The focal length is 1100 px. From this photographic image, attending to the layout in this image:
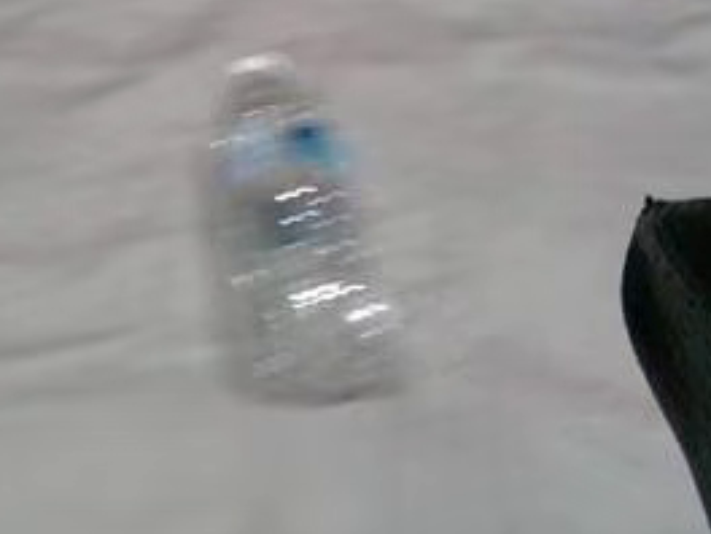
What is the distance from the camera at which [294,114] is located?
49.9 centimetres

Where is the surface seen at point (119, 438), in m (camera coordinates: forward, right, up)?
(0.395, -0.085, -0.061)

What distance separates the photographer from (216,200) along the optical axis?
477 mm

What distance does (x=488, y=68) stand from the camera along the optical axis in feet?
1.935

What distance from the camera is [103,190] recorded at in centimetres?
49.2

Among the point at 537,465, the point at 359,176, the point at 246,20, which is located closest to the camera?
the point at 537,465

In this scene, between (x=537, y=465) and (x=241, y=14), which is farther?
(x=241, y=14)

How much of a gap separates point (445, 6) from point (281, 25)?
98 millimetres

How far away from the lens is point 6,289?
0.444m

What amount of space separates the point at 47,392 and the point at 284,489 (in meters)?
0.097

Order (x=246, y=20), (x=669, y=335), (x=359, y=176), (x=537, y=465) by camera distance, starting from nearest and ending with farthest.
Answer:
(x=669, y=335)
(x=537, y=465)
(x=359, y=176)
(x=246, y=20)

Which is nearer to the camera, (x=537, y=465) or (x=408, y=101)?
(x=537, y=465)

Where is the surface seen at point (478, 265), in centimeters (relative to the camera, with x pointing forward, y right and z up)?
(47.7, 5.1, 0.1)

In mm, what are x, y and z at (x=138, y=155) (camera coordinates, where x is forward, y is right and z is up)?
(511, -103, 53)

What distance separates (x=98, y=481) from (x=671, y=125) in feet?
1.117

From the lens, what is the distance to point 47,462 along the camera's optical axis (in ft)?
1.267

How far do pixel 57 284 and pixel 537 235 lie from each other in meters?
0.208

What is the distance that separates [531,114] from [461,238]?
4.19 inches

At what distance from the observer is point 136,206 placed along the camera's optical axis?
484mm

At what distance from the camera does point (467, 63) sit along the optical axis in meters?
0.590

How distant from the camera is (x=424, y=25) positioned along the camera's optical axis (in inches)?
24.22

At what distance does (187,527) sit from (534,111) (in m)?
0.291
